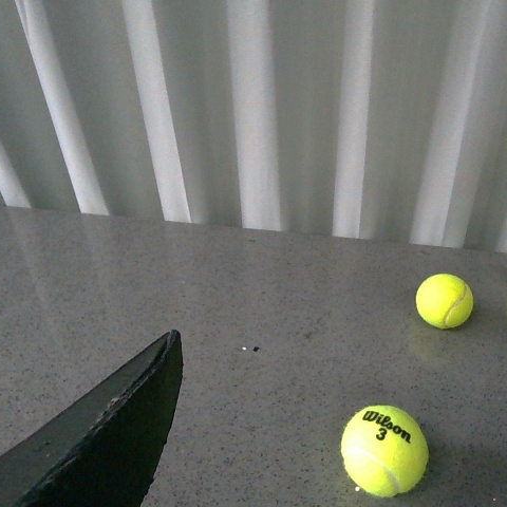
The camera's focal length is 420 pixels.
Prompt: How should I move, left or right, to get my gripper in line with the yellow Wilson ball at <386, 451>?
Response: right

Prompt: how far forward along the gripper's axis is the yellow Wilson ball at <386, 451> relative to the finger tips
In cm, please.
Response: 12.5

